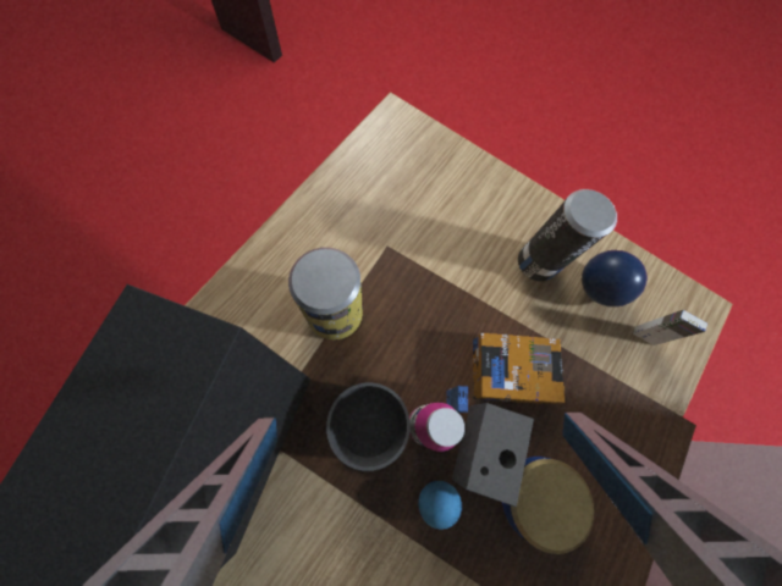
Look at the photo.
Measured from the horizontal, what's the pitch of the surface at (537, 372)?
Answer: 0°.
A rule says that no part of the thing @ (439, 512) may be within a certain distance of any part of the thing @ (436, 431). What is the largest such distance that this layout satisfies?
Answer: 0.03 metres.
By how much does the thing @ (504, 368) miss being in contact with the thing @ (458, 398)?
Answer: 0.02 metres.
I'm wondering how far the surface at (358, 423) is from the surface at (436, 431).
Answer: 0.13 metres.
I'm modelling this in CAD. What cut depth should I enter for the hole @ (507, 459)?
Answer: 0.03 metres.
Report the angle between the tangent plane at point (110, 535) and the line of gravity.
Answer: 90°.
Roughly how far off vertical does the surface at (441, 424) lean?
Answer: 90°.
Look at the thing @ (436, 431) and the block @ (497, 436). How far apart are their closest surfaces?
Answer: 0.02 metres.
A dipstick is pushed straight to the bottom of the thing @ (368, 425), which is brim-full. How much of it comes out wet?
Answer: 0.06 metres.
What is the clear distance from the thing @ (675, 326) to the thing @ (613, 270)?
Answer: 0.03 metres.
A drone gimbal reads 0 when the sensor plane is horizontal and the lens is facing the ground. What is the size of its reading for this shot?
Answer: 19°.
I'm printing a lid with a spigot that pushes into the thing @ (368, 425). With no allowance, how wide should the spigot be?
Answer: 0.07 metres.
